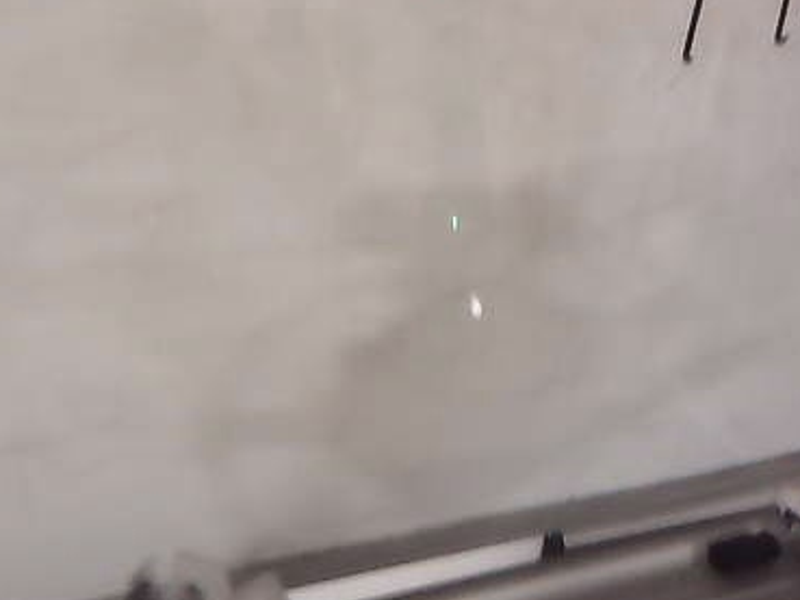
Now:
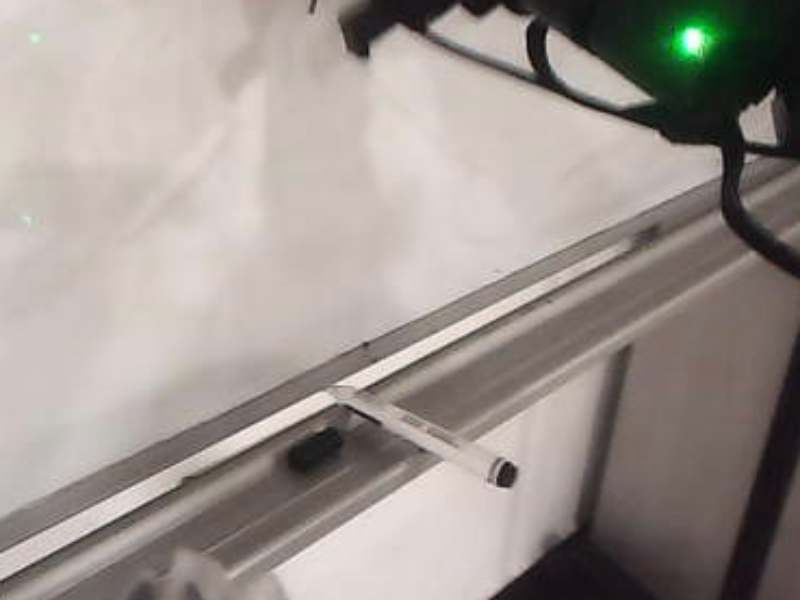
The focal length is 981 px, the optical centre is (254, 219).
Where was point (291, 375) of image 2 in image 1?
[726, 464]
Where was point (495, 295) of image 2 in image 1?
out of view
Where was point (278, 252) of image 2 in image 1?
[745, 324]
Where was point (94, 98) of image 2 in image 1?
[587, 129]
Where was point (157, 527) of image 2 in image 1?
[554, 585]
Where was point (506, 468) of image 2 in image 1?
out of view
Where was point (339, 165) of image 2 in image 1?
out of view
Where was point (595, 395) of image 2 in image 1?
out of view
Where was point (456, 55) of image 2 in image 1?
out of view
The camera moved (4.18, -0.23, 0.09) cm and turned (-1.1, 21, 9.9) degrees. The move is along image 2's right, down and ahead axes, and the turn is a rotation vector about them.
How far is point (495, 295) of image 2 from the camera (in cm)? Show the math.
Match in image 1: out of view, so can't triangulate
Depth ≈ 69.9 cm
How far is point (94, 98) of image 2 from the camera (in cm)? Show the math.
Match in image 1: (587, 129)
Lens distortion: small
Corrected for the turn = (587, 129) rotated by (1.1, -21, -9.9) degrees = (197, 92)
Shift in x = 197 - 94 = 103 px
Pixels from centre = 197 - 254 = -57 px
Depth = (focal length × move right - pixels from centre × move ahead) / shift = (981 × 4.18 - (-57) × 0.09) / 103 = (4100.58 - (-5.13)) / 103 = 4105.71 / 103 = 39.9 cm
